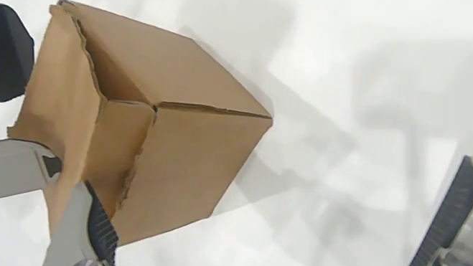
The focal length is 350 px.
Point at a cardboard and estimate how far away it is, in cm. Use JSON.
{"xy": [141, 114], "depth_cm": 11.6}
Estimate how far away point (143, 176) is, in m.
0.135
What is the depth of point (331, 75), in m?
0.166
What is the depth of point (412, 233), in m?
0.151
